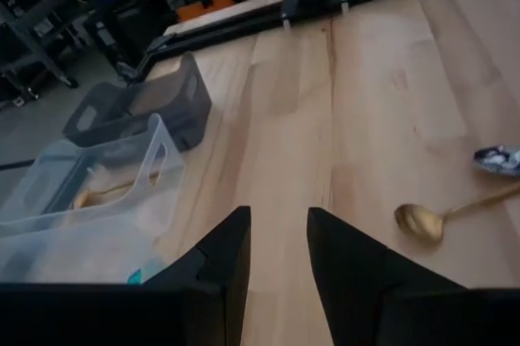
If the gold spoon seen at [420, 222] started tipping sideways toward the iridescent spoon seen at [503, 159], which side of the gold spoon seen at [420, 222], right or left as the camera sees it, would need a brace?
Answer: right
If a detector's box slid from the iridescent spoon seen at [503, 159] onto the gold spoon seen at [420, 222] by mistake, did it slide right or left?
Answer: left
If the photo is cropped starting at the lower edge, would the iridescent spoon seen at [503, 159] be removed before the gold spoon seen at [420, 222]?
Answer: no
